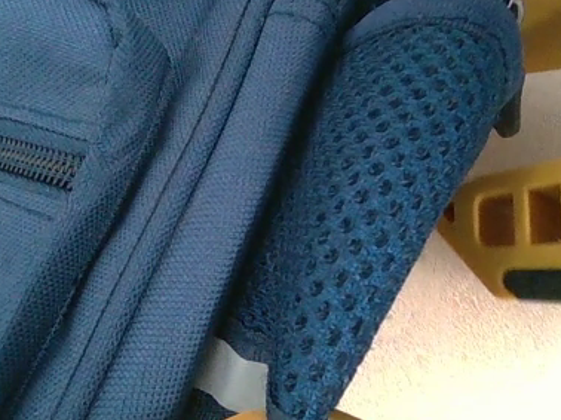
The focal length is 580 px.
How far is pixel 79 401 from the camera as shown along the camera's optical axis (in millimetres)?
100

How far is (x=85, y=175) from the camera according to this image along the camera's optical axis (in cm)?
11.2

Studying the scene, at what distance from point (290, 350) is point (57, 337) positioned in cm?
5.5

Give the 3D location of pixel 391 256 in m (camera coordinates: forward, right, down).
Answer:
(0.077, 0.015, 0.006)

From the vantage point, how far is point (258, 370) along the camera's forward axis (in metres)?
0.102

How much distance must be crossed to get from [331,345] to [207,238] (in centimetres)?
3.8

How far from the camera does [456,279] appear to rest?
162mm

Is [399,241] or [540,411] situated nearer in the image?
[399,241]

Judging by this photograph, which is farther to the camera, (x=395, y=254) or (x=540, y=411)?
(x=540, y=411)

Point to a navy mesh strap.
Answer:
[380, 183]

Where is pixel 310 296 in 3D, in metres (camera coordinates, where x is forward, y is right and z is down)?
(0.078, 0.004, 0.012)

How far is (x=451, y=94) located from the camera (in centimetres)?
8.6

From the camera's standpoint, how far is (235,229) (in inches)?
4.05

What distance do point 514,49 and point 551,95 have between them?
0.092 metres

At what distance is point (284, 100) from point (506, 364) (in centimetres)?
9.8

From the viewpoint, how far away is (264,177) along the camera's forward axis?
105mm

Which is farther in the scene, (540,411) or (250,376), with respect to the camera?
(540,411)

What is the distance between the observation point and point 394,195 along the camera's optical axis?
0.264 ft
